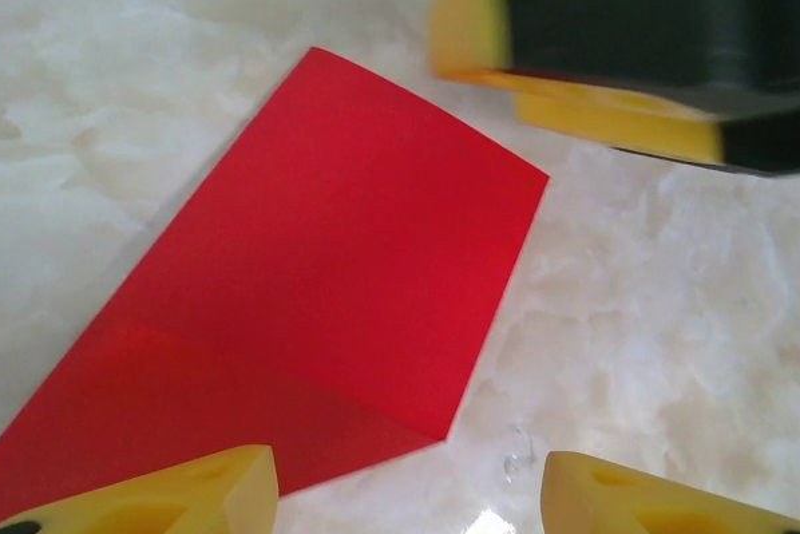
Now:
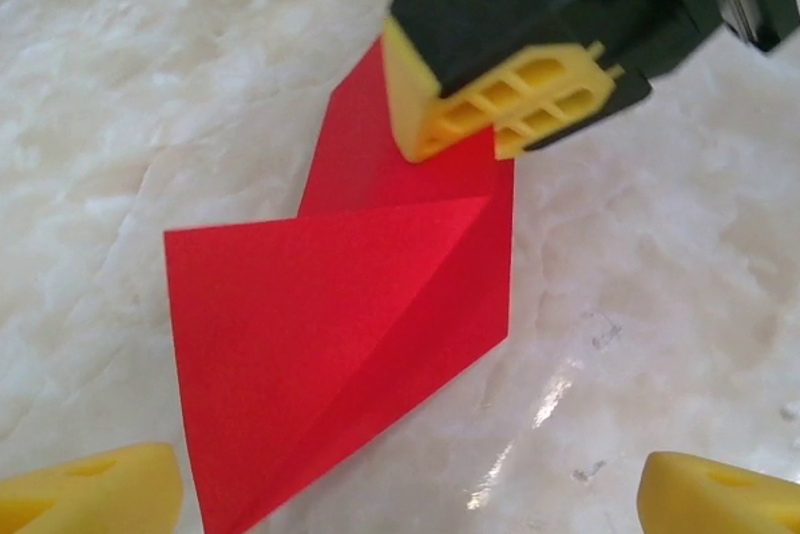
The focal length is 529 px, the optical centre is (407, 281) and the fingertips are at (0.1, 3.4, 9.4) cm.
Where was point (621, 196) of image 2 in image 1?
[606, 316]
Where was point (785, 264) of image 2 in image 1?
[691, 467]
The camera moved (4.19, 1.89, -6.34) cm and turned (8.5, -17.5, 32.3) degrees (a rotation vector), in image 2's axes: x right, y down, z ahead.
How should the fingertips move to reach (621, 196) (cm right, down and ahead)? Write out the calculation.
In image 1: (606, 316)
Lens distortion: small
Without the rotation = (606, 316) rotated by (-8.5, 17.5, -32.3) degrees = (823, 221)
Disparity in x = 823 − 621 = 202 px
Pixels from centre = 823 − 407 = 416 px
Depth = (focal length × move right − pixels from centre × move ahead) / disparity = (529 × 4.19 − 416 × (-6.34)) / 202 = (2216.51 − (-2637.44)) / 202 = 4853.95 / 202 = 24.0 cm
Right of the camera = (x − centre x) × depth / focal length = (621 − 407) × 24.0 / 529 = 9.7 cm
Down from the camera = (y − centre y) × depth / focal length = (196 − 281) × 24.0 / 529 = -3.9 cm
Offset = (right, down, depth) − fingertips = (9.7, -3.9, 24.0) − (0.1, 3.4, 9.4) = (9.6, -7.3, 14.6) cm
Between the fingers? no
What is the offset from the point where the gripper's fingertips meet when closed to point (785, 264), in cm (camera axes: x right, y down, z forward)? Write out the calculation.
In image 1: (691, 467)
Lens distortion: small
Without the rotation = (691, 467) rotated by (-8.5, 17.5, -32.3) degrees = (1076, 321)
Disparity in x = 1076 − 785 = 291 px
Pixels from centre = 1076 − 407 = 669 px
Depth = (focal length × move right − pixels from centre × move ahead) / disparity = (529 × 4.19 − 669 × (-6.34)) / 291 = (2216.51 − (-4241.46)) / 291 = 6457.97 / 291 = 22.2 cm
Right of the camera ≈ 16.1 cm
Down from the camera ≈ -0.7 cm
Offset = (right, down, depth) − fingertips = (16.1, -0.7, 22.2) − (0.1, 3.4, 9.4) = (16.0, -4.1, 12.8) cm
Between the fingers? no
